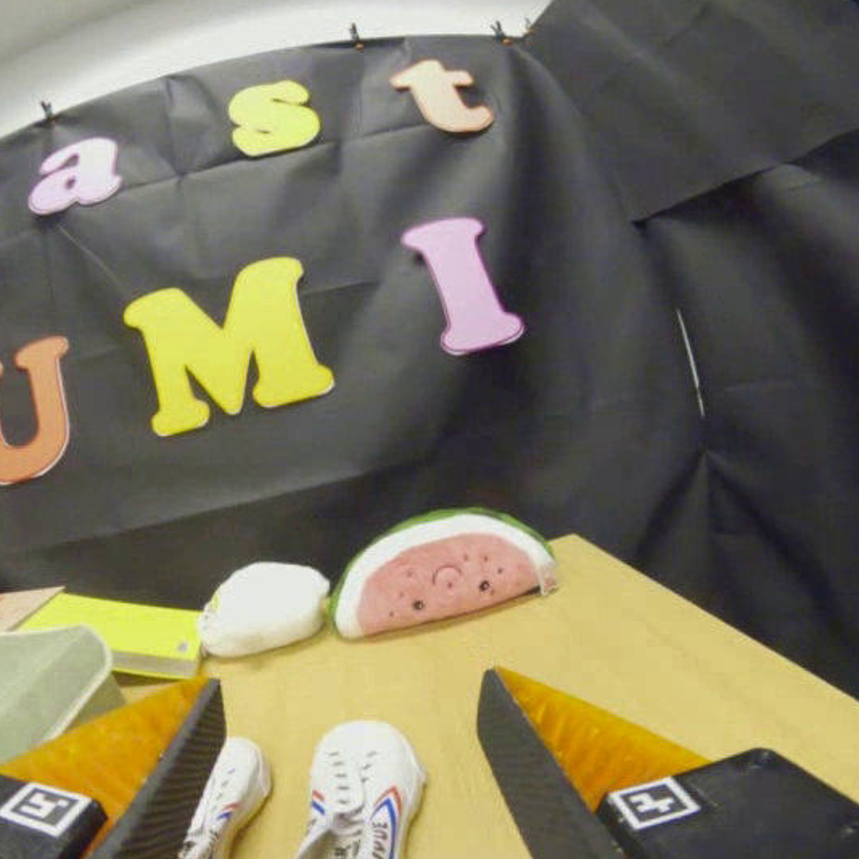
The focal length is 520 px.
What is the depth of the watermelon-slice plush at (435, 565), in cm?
66.0
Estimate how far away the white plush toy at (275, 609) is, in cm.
67.7
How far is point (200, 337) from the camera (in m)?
0.883
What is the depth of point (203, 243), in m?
0.856
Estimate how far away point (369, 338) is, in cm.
89.7
